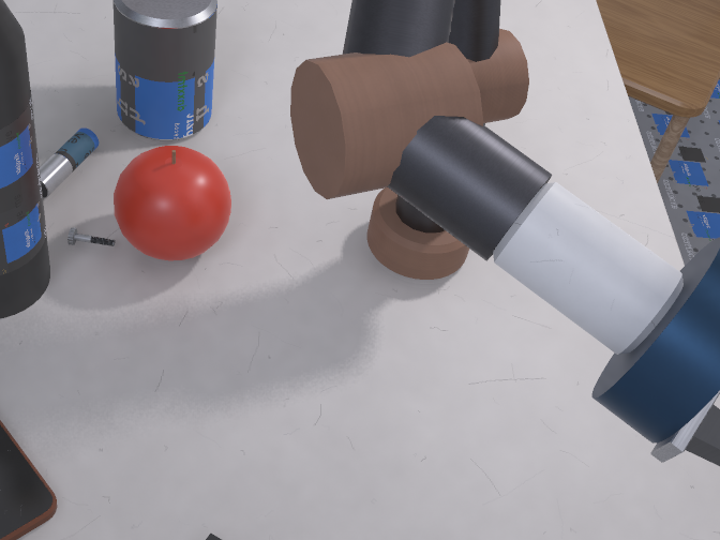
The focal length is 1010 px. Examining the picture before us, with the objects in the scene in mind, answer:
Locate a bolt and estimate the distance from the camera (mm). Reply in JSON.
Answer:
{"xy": [86, 238], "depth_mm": 684}

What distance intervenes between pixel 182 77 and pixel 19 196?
19.3cm

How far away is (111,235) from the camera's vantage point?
27.56 inches

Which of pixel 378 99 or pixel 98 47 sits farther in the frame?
pixel 98 47

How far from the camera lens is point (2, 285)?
2.024 feet

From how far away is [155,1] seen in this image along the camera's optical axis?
2.323 ft

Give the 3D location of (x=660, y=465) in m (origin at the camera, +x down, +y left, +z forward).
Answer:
(0.123, -0.189, 0.638)

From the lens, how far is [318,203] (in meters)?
0.754

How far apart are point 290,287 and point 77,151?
0.190m

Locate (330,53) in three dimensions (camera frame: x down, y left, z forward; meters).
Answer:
(-0.191, 0.026, 0.886)

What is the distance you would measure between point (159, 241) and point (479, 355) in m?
0.225

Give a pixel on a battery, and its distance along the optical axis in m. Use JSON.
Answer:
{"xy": [66, 160], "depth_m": 0.721}

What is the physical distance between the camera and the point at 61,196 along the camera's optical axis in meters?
0.718

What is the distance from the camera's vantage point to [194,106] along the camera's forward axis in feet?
2.488

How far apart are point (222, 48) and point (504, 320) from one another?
35.6cm

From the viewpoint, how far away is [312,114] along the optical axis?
0.411 meters

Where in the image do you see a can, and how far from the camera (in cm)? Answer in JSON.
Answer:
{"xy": [164, 65], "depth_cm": 71.9}

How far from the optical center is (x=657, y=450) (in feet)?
1.266
